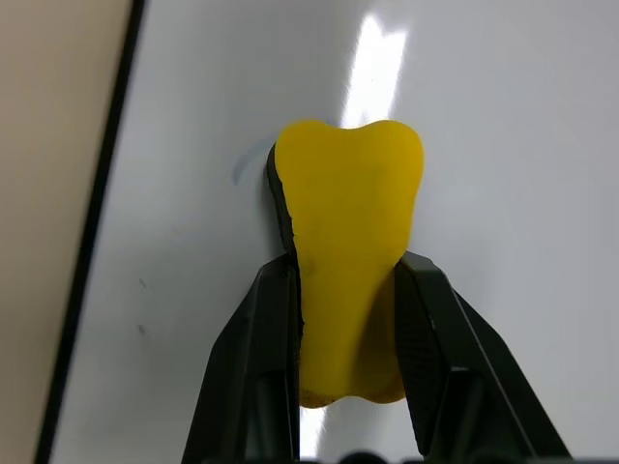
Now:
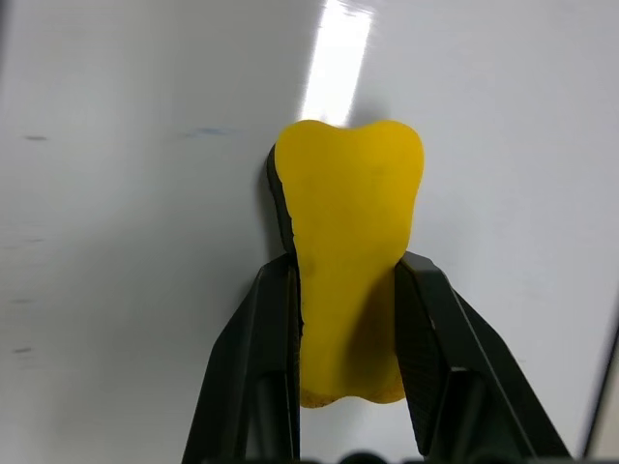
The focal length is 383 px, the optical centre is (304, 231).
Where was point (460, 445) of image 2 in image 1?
on the gripper
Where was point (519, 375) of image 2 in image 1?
on the gripper
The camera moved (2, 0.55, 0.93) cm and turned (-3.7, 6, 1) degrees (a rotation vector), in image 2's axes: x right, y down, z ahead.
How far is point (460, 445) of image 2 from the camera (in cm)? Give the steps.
Match in image 1: it moves with the camera, so can't triangulate
Estimated depth ≈ 6.6 cm
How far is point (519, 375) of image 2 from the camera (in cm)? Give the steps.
Match in image 1: it moves with the camera, so can't triangulate
Estimated depth ≈ 6.4 cm
